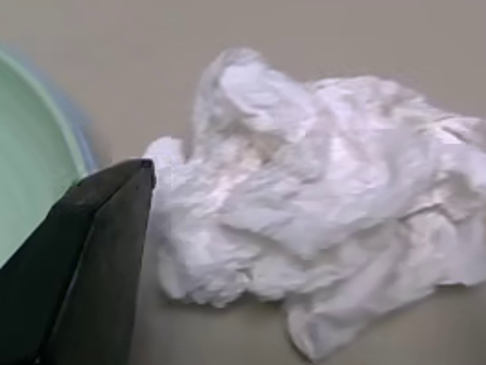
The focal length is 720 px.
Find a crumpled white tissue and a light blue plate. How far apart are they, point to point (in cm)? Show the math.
Crumpled white tissue: at (326, 198), depth ≈ 14.8 cm
Light blue plate: at (76, 142), depth ≈ 16.8 cm
Offset in the image plane ≈ 5.8 cm
Depth offset = 16.8 - 14.8 = 2.0 cm
Distance = sqrt(offset in the image plane^2 + depth offset^2) = sqrt(5.8^2 + 2.0^2) = 6.1 cm
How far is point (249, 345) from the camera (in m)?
0.162
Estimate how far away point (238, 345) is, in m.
0.162
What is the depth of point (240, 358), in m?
0.160
